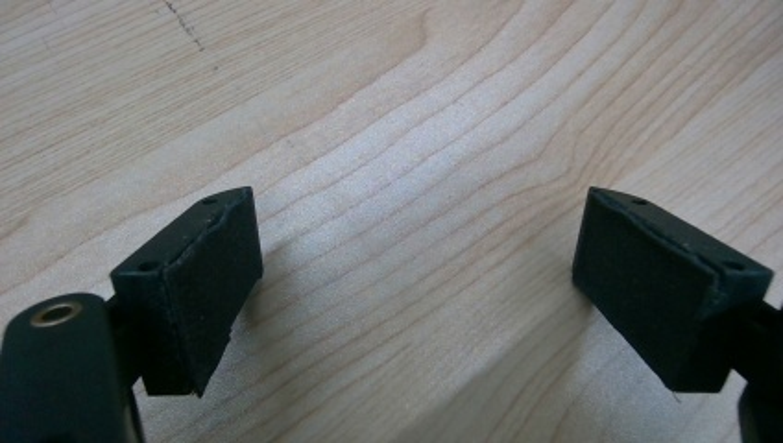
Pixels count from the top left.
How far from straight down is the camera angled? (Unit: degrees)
23°

